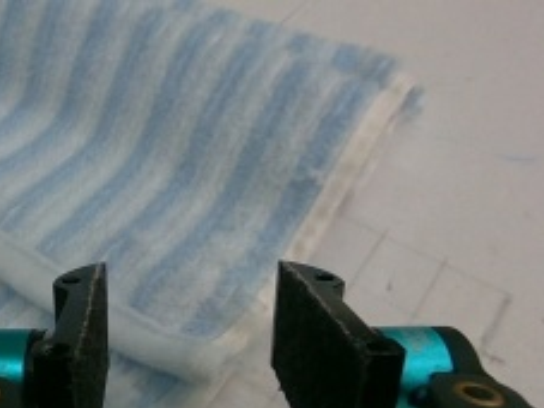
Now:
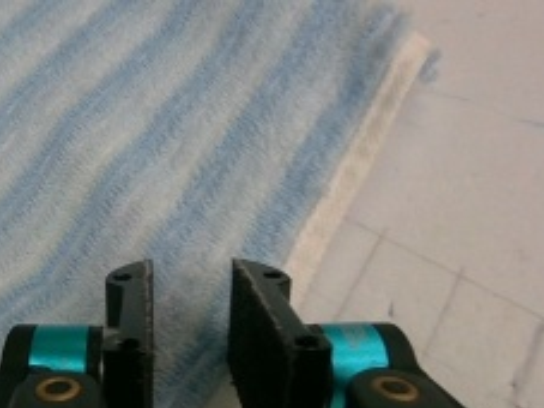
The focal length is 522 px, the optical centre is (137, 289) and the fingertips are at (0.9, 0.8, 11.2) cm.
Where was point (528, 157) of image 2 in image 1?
[500, 181]
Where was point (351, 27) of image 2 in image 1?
[339, 72]
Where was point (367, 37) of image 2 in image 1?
[355, 82]
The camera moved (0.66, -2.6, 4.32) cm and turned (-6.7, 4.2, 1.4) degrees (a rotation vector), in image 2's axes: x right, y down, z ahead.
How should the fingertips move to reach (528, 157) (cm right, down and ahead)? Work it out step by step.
In image 1: (500, 181)
Lens distortion: small
Corrected for the turn = (500, 181) rotated by (6.7, -4.2, -1.4) degrees = (453, 114)
Disparity in x = 453 - 528 = -75 px
Pixels from centre = 453 - 137 = 316 px
Depth = (focal length * move right - pixels from centre * move ahead) / disparity = (522 * 0.66 - 316 * 4.32) / (-75) = (344.52 - 1365.12) / (-75) = -1020.6 / (-75) = 13.6 cm
Right of the camera = (x - centre x) * depth / focal length = (528 - 137) * 13.6 / 522 = 10.2 cm
Down from the camera = (y - centre y) * depth / focal length = (157 - 289) * 13.6 / 522 = -3.4 cm
Offset = (right, down, depth) - fingertips = (10.2, -3.4, 13.6) - (0.9, 0.8, 11.2) = (9.3, -4.2, 2.4) cm
Would closing now pinch that exact spot? no
